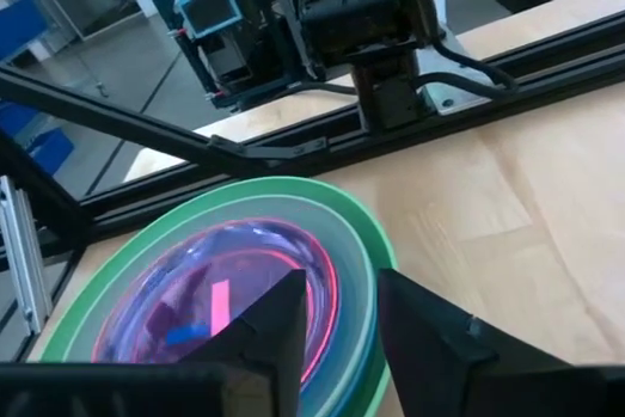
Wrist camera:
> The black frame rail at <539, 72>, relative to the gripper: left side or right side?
right
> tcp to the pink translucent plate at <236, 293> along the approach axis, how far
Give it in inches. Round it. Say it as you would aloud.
five inches
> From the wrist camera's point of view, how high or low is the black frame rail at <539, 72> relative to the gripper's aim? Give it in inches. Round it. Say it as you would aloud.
two inches up
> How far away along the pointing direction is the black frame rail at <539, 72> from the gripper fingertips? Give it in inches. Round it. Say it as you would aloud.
ten inches
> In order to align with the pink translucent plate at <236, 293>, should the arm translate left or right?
left
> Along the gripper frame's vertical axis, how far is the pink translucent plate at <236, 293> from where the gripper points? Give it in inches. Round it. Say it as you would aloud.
three inches down
